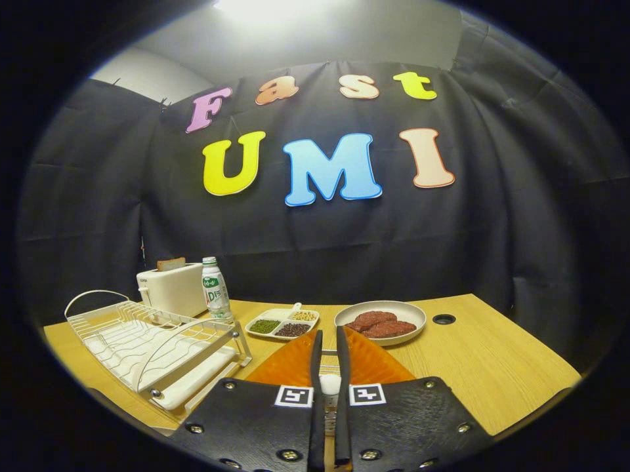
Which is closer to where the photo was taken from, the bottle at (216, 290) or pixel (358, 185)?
I'd say the bottle at (216, 290).
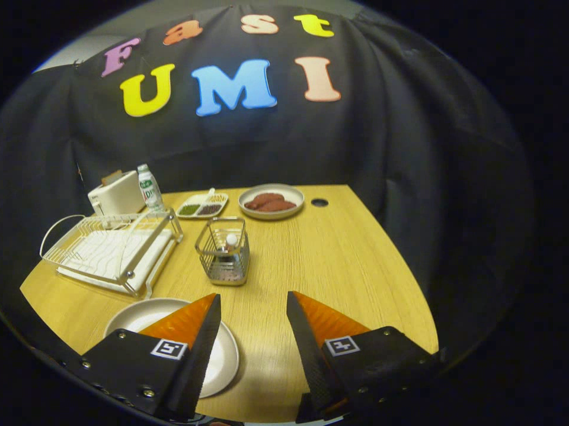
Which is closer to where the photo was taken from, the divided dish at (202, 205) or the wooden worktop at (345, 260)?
I'd say the wooden worktop.
